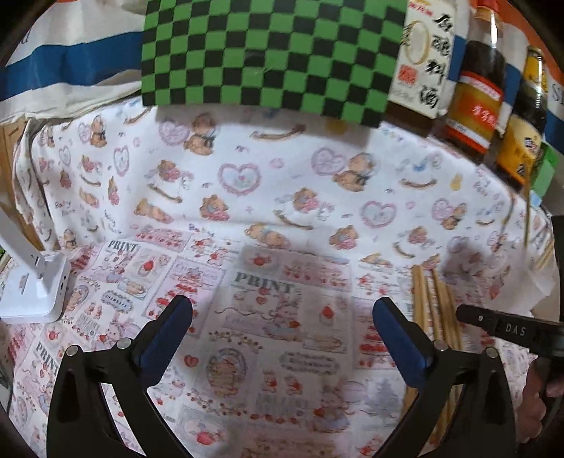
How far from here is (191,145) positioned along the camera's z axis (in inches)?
6.36

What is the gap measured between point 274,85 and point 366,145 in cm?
8.5

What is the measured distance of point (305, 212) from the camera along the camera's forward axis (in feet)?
0.656

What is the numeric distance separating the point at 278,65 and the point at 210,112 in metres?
0.068

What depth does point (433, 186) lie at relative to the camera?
16.4cm

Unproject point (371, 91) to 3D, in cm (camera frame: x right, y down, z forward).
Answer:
(5.7, -9.1, 10.6)

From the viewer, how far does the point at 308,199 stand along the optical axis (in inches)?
7.49

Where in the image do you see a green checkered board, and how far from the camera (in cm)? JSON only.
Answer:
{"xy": [267, 56], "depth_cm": 9.8}

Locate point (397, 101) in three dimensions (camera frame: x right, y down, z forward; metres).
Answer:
(0.105, -0.120, 0.147)

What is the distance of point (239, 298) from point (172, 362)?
8.0 centimetres

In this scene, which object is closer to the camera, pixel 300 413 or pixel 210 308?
pixel 300 413

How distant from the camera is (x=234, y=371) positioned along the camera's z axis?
0.423ft

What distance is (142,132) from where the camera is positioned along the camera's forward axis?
0.150 metres

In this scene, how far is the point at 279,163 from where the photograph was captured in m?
0.169

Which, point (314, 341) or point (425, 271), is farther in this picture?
point (425, 271)

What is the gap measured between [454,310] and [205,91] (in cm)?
32.6

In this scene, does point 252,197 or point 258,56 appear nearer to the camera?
point 258,56

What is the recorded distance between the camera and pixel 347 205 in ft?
0.628
